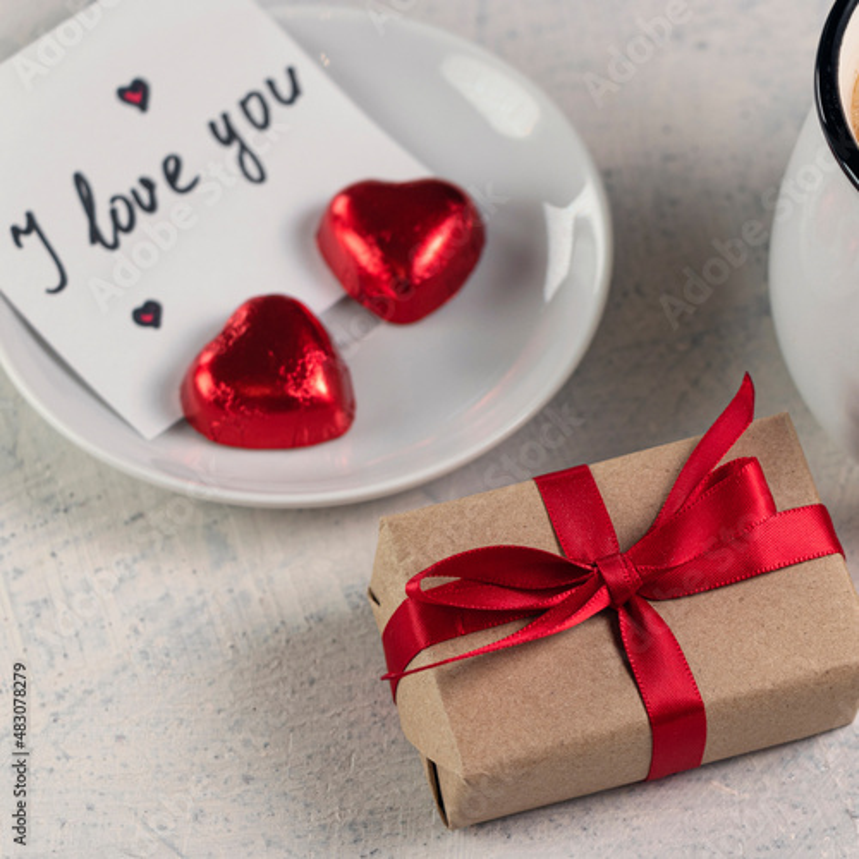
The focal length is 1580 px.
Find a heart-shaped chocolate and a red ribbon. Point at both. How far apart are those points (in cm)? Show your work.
Heart-shaped chocolate: at (270, 380), depth ≈ 35.2 cm
Red ribbon: at (622, 583), depth ≈ 30.7 cm
Offset across the image ≈ 8.4 cm
Depth offset = 35.2 - 30.7 = 4.5 cm
Total distance = sqrt(offset across the image^2 + depth offset^2) = sqrt(8.4^2 + 4.5^2) = 9.5 cm
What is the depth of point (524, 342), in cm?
36.8
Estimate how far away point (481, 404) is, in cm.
36.0
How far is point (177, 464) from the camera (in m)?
0.347
